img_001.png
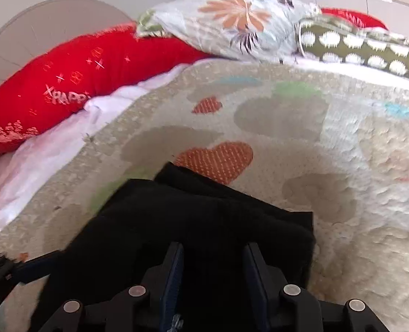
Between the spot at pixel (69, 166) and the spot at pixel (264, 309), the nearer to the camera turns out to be the spot at pixel (264, 309).
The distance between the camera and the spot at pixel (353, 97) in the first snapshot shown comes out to 11.1 in.
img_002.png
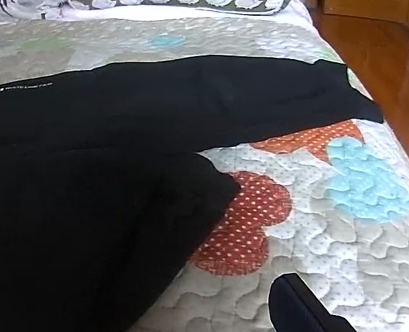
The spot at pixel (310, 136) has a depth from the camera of 12.4 in.
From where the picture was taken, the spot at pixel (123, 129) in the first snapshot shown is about 15.1 in away.
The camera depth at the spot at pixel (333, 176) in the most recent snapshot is 11.1 in.
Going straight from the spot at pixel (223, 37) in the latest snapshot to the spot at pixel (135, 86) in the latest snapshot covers 7.8 in.
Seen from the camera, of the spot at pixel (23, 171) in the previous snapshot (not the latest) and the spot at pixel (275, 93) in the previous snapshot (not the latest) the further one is the spot at pixel (23, 171) in the previous snapshot (not the latest).
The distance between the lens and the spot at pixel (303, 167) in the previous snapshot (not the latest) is 8.3 in.
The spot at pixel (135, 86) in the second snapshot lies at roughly 14.7 in from the camera.
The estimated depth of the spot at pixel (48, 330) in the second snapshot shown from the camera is 6.6 in.
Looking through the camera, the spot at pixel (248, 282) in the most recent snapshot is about 8.3 in away.
